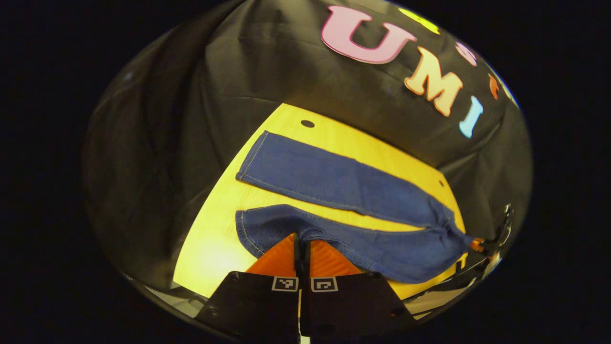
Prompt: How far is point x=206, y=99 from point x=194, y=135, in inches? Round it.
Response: 8

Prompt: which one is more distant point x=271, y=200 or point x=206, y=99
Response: point x=206, y=99

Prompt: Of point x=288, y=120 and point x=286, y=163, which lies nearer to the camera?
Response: point x=286, y=163

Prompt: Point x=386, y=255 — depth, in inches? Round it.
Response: 10

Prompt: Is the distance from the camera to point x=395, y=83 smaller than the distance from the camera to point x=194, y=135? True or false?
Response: true

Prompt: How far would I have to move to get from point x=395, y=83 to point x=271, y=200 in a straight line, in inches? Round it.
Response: 24

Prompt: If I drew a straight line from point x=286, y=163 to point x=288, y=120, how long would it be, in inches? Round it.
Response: 9

